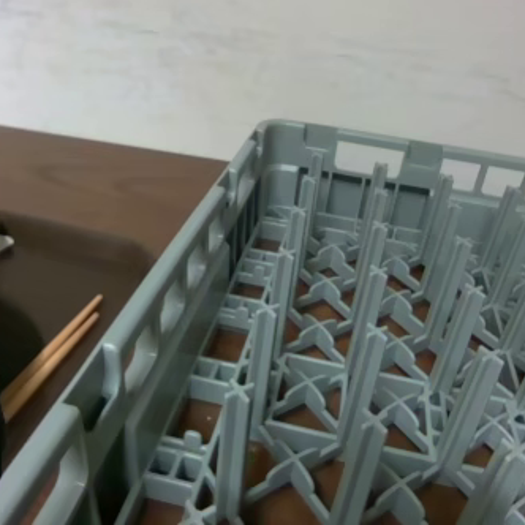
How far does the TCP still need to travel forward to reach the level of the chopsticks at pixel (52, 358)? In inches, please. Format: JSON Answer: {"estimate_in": 7.3}
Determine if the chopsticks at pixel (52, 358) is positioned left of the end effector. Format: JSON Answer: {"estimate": true}
